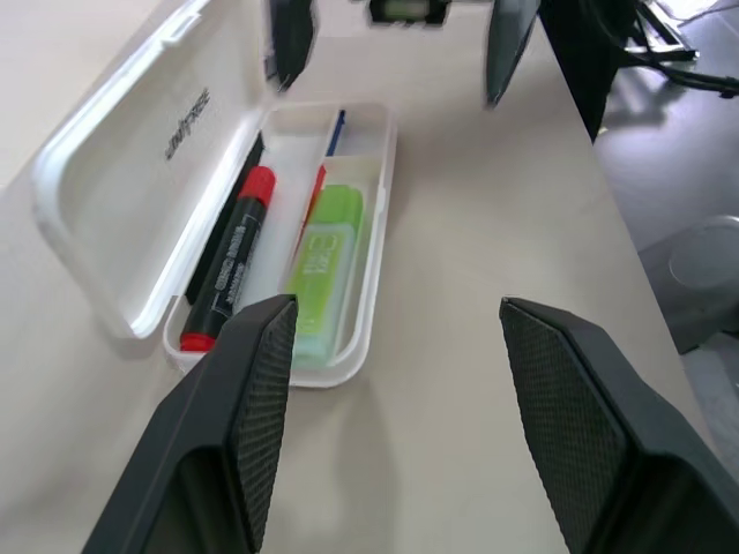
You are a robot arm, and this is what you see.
Question: ok so pixel (381, 347) and pixel (248, 43), which one is further away from the camera in this shot
Answer: pixel (248, 43)

Question: What depth does the camera see pixel (261, 210) at? Use meters.
Answer: 0.226

Question: Find the real distance, not the image one, between pixel (261, 210) and pixel (666, 331). Use meters.
Answer: 0.188

Question: From where this photo was taken, how far away is pixel (473, 132)? Use meters.
Answer: 0.273

